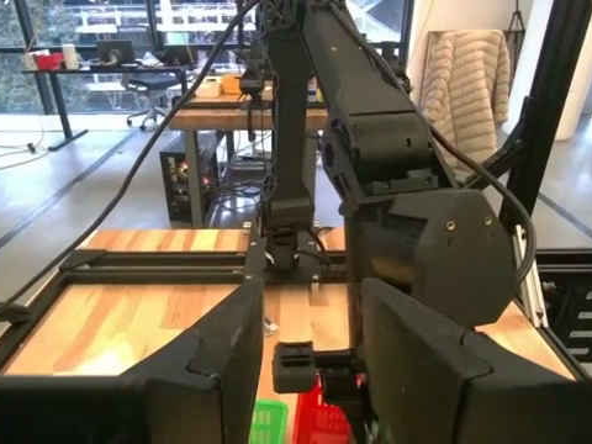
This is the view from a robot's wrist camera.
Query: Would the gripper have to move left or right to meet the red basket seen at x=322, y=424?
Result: Right
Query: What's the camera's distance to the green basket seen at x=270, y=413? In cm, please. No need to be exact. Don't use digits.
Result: Forty centimetres
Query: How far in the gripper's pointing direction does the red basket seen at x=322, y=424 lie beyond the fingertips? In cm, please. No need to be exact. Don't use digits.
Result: Twenty centimetres
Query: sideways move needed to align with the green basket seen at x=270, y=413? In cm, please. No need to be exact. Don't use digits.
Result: Left two centimetres
